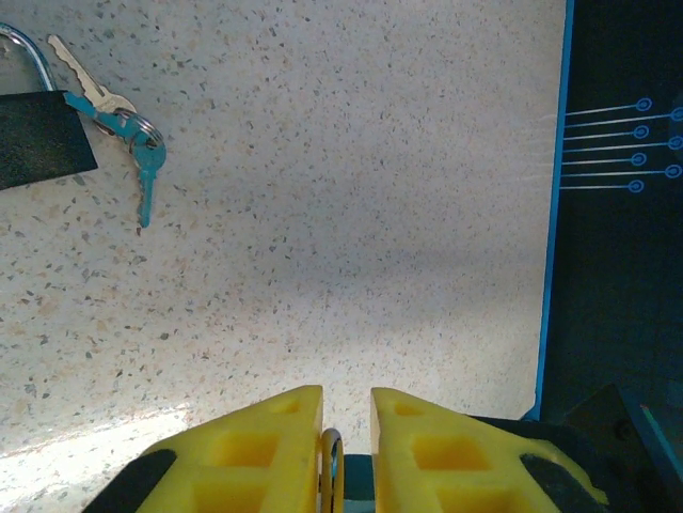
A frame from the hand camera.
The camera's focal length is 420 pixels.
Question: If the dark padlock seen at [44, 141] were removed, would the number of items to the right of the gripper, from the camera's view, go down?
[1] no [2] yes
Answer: 1

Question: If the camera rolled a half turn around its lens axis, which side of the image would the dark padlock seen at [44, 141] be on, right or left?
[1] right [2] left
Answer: 1

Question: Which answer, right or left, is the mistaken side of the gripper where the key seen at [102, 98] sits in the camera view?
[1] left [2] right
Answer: 2

